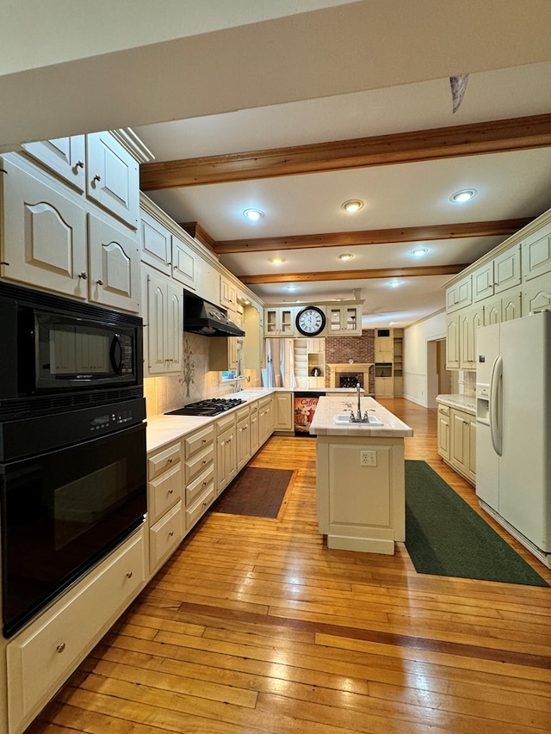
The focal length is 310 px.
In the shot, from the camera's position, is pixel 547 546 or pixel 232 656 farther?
pixel 547 546

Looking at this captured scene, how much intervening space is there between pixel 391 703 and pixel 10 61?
242 centimetres

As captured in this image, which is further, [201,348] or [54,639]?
[201,348]

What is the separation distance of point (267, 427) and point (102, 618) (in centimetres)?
386

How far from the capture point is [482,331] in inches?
116

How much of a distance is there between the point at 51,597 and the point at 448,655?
1753 mm

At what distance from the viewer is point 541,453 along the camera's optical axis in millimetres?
2135

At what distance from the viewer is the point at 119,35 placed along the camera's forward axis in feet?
2.28

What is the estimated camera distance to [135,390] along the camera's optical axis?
167cm

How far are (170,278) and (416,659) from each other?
286 centimetres

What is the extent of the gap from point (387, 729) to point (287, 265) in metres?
4.48

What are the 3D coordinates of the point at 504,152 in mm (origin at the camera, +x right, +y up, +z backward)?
(1559, 1462, -2111)

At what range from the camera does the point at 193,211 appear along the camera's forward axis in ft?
9.86

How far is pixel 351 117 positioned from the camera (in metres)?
1.88

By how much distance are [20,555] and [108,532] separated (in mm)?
416

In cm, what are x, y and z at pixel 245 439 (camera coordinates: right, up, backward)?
(-37, -91, -391)

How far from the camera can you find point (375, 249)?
392 centimetres

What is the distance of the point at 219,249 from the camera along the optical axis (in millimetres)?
3842

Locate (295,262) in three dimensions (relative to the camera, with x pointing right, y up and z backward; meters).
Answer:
(0.29, 1.51, -4.47)

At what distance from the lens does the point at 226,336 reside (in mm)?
4117

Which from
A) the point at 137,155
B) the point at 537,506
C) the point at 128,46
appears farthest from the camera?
the point at 537,506

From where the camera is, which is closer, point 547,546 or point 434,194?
point 547,546

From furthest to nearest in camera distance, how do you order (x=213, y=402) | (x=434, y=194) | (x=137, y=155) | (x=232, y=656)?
(x=213, y=402) > (x=434, y=194) > (x=137, y=155) > (x=232, y=656)
